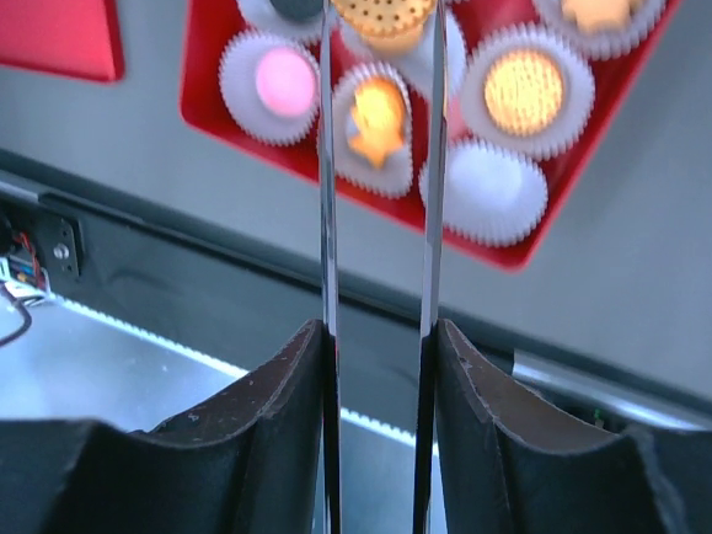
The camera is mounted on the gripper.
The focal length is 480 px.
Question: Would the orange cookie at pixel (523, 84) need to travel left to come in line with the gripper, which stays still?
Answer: Yes.

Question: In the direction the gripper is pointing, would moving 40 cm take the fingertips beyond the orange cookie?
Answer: Yes.

